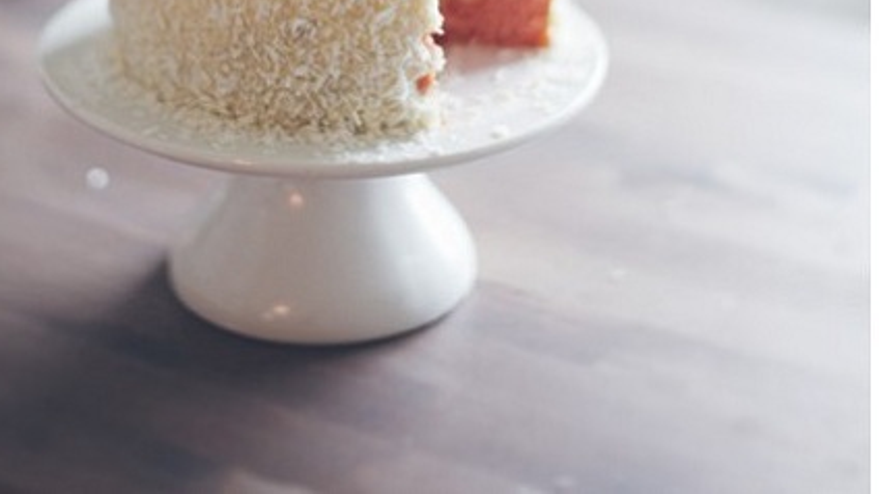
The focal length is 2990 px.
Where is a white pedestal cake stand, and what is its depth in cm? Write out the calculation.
Position in the image: (326, 196)
Edges: (77, 117), (591, 96)
Size in pixels = √((591 - 77)² + (117 - 96)²) = 514 px
True size ≈ 17.1 cm
Distance from the camera = focal length × true size / size in pixels = 2990 × 17.1 / 514 = 99.5 cm
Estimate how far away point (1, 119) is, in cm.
115.8
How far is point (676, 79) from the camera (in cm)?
117.9
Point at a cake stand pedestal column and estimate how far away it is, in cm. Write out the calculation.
Position in the image: (326, 258)
Edges: (171, 264), (475, 254)
Size in pixels = √((475 - 171)² + (264 - 254)²) = 304 px
True size ≈ 10.1 cm
Distance from the camera = focal length × true size / size in pixels = 2990 × 10.1 / 304 = 99.3 cm
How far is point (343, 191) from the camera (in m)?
0.989
